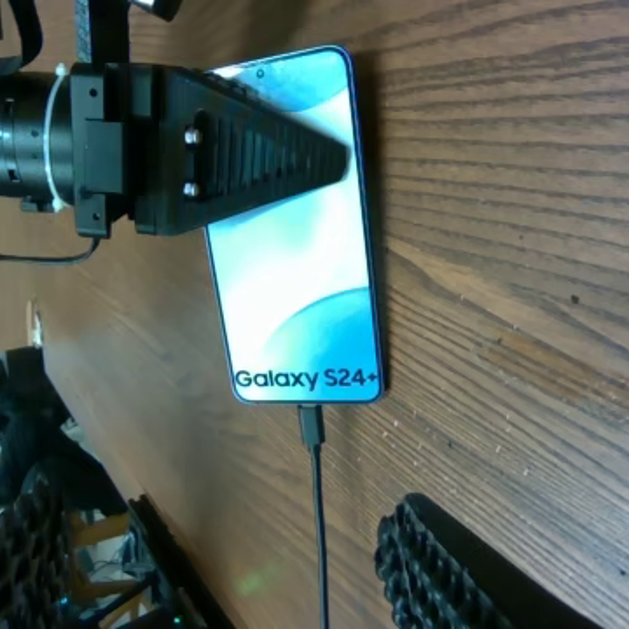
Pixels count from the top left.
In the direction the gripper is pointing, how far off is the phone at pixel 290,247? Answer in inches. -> 7.0 inches
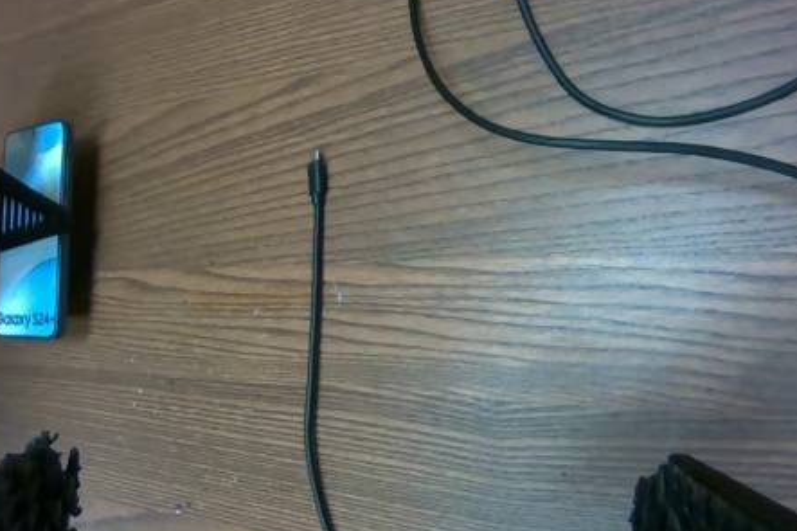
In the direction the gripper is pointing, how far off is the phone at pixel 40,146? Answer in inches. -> 13.8 inches
